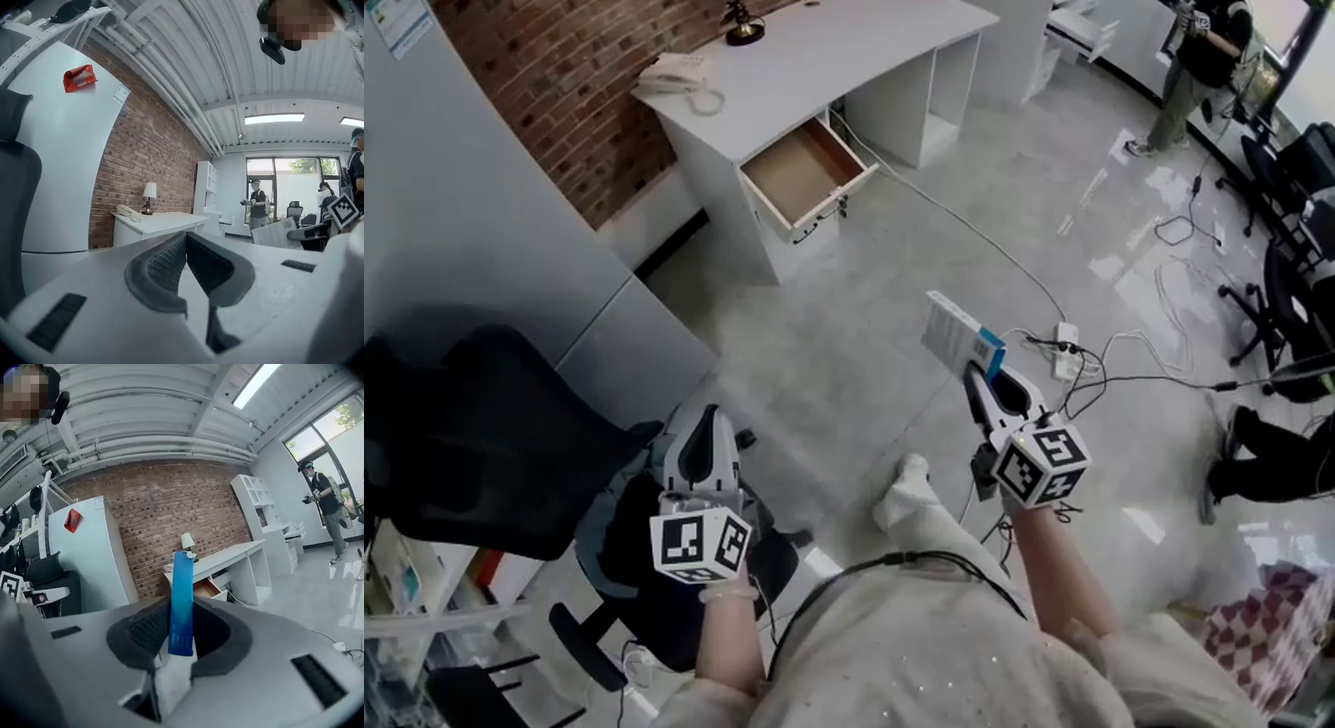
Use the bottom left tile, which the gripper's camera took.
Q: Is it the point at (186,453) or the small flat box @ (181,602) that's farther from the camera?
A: The point at (186,453) sits farther back.
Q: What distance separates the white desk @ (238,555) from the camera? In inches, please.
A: Its depth is about 39.8 inches.
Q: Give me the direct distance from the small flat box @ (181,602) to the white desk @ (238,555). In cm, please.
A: Estimated: 107.9 centimetres.
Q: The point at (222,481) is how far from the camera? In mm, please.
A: 1857 millimetres or so.
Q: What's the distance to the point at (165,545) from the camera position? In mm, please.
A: 1375 millimetres from the camera.
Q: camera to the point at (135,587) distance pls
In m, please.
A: Estimated at 1.106 metres.
